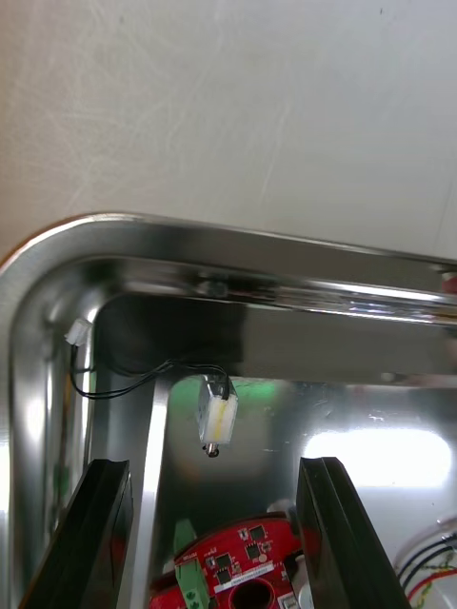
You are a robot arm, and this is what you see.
The distance from the camera to the spot at pixel (143, 304) is 0.134 meters.
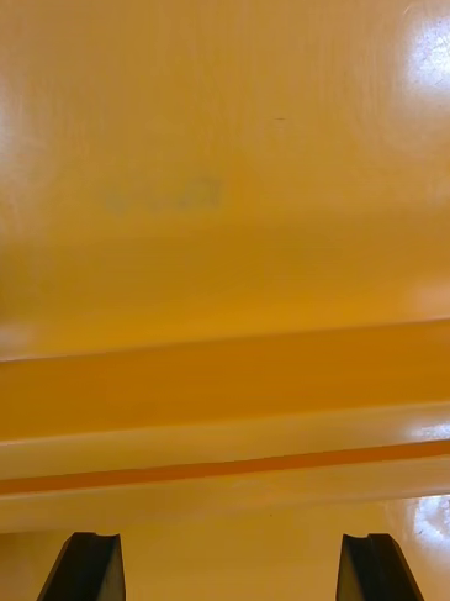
The distance from the camera to the spot at pixel (169, 486) is 0.162 meters.
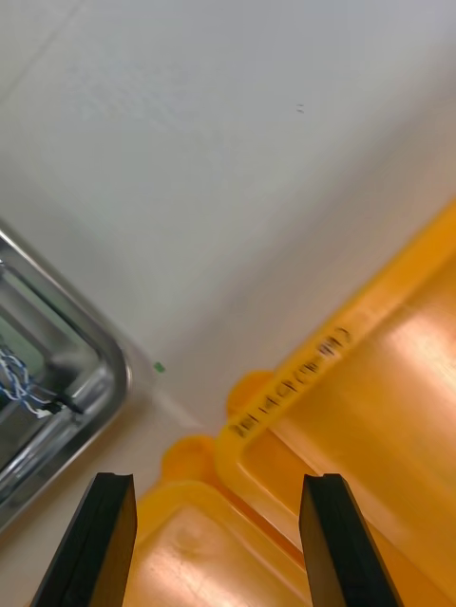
The distance from the camera to the spot at pixel (269, 541) is 0.204 meters.
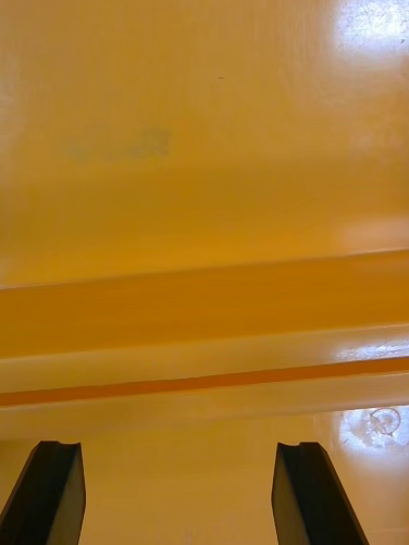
The distance from the camera to the spot at pixel (376, 322) is 0.165 meters.
